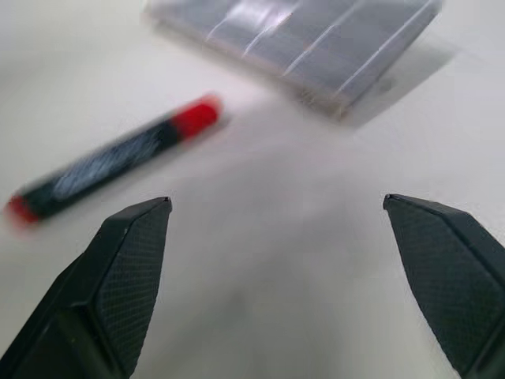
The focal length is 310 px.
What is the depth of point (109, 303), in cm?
6.0
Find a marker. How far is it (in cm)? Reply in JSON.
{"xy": [35, 203], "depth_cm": 14.0}
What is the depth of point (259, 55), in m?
0.207
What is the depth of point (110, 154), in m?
0.155
